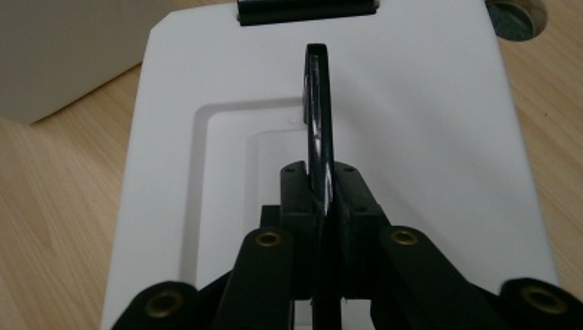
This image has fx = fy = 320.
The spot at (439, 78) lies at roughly 0.139 meters from the camera.
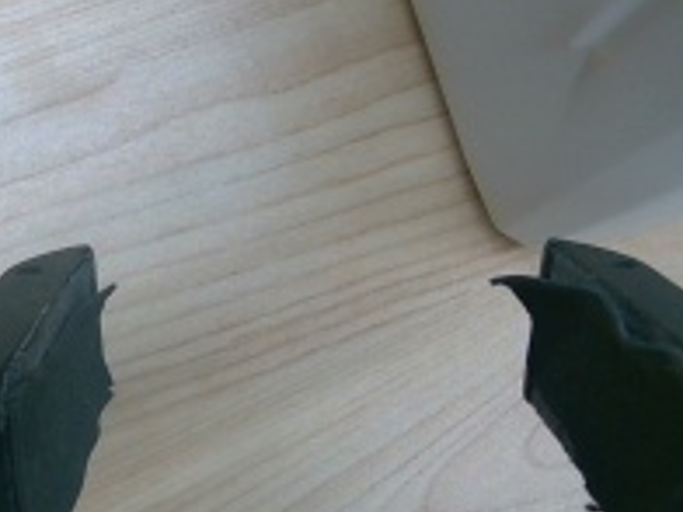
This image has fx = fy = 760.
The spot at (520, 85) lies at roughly 0.171 meters from the camera.
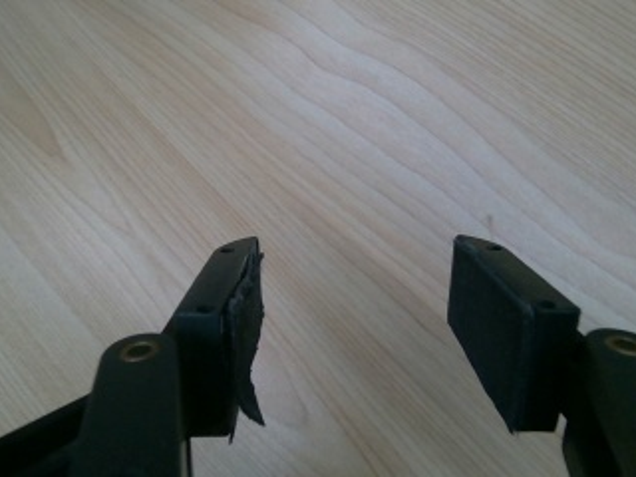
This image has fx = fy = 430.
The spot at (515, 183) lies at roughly 0.164 meters from the camera.
